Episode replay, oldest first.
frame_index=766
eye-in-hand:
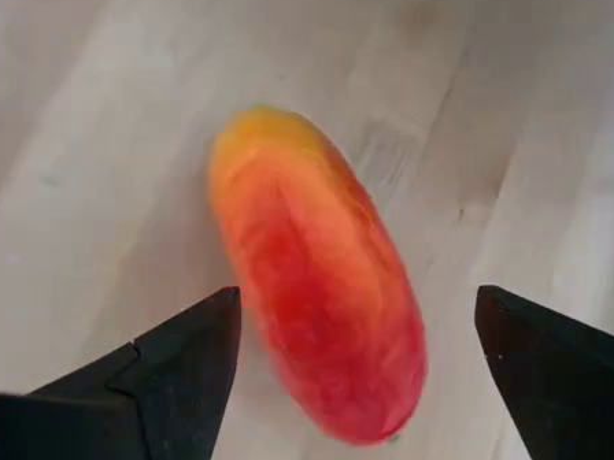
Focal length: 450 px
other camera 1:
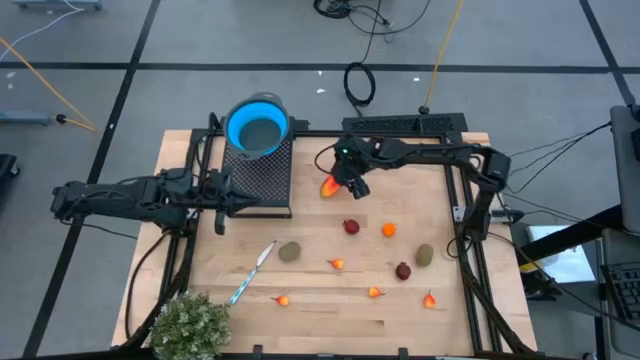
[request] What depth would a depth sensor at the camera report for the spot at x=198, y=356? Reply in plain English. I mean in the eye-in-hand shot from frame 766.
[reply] Measured from the camera, the spot at x=198, y=356 is 7.8 cm away.
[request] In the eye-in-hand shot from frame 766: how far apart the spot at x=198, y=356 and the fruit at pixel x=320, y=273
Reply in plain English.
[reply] The distance separating the spot at x=198, y=356 and the fruit at pixel x=320, y=273 is roughly 5.5 cm.
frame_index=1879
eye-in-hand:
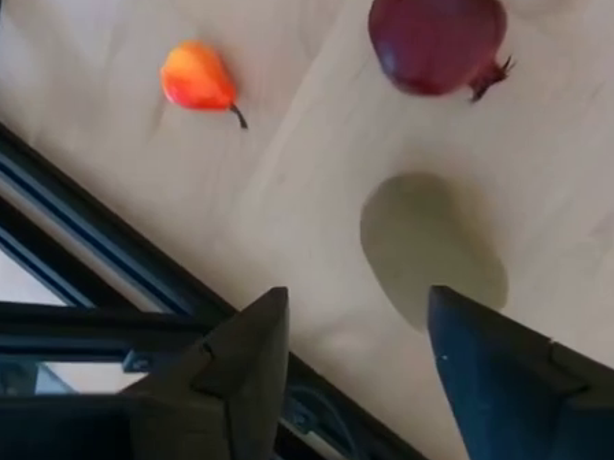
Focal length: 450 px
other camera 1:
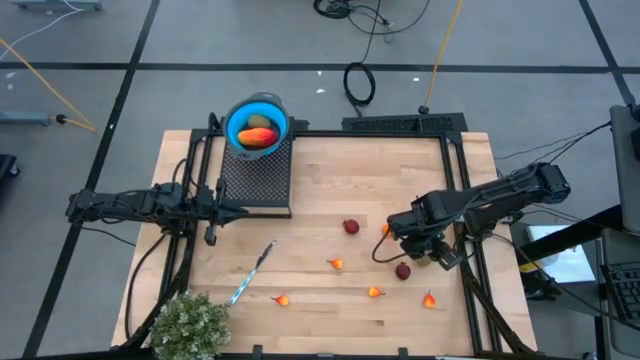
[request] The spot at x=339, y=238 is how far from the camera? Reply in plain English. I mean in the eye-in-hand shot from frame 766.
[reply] The spot at x=339, y=238 appears at a camera distance of 12.9 cm.
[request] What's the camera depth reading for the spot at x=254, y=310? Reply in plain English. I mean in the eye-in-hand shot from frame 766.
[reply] The distance from the camera to the spot at x=254, y=310 is 13.0 cm.
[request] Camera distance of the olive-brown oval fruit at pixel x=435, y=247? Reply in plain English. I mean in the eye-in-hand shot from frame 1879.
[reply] The estimated depth of the olive-brown oval fruit at pixel x=435, y=247 from the camera is 21.1 cm.
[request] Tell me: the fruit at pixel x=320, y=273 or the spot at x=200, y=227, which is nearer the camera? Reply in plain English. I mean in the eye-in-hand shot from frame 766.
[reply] Checking the fruit at pixel x=320, y=273 against the spot at x=200, y=227, the one with less depth is the fruit at pixel x=320, y=273.
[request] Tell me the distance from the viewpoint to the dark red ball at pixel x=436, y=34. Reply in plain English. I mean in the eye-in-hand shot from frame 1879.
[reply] Seen from the camera, the dark red ball at pixel x=436, y=34 lies at a depth of 14.8 cm.
